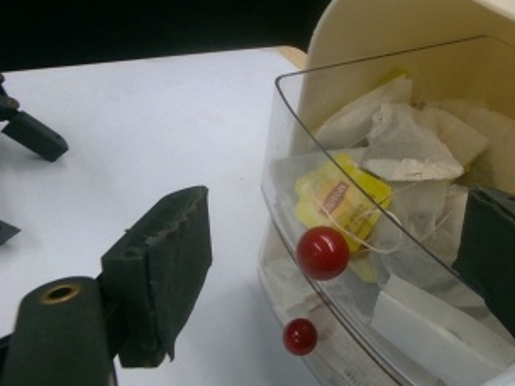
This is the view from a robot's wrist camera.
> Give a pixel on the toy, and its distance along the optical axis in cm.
This photo doesn't show any toy.
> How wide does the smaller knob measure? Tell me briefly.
1.6 centimetres or so.
